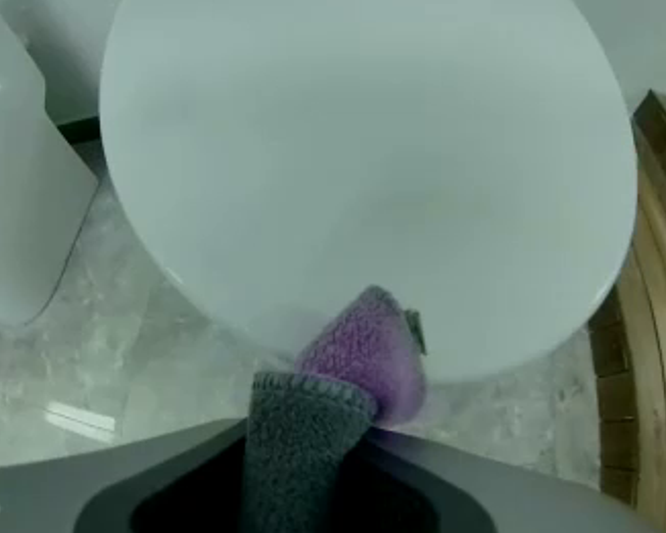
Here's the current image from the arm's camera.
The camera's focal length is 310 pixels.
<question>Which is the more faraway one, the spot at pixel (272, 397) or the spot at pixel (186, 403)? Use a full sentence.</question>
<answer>Of the spot at pixel (272, 397) and the spot at pixel (186, 403), the one with the larger depth is the spot at pixel (186, 403).</answer>
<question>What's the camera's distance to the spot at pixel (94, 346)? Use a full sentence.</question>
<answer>From the lens, the spot at pixel (94, 346) is about 54.6 cm away.</answer>
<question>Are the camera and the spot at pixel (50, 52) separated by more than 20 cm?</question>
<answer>Yes</answer>
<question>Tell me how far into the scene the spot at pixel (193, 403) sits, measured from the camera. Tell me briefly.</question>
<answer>The depth of the spot at pixel (193, 403) is 51.0 cm.</answer>
